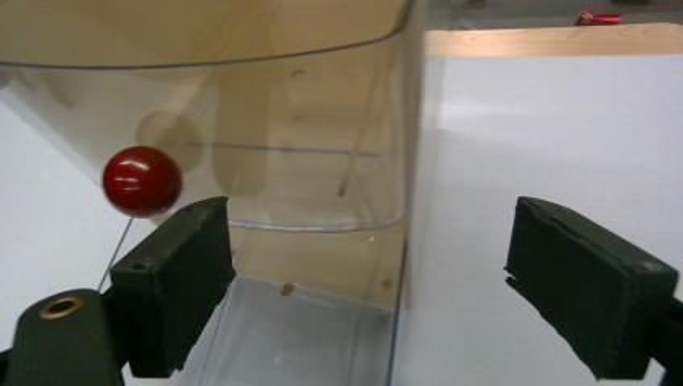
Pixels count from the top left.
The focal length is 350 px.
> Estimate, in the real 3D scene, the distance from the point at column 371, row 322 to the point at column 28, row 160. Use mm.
About 381 mm
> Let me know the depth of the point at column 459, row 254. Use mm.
About 208 mm
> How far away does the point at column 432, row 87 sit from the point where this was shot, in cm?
About 30.5 cm
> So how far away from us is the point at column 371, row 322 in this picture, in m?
About 0.193 m
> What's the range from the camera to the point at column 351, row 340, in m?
About 0.190 m
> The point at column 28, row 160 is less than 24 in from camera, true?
Yes
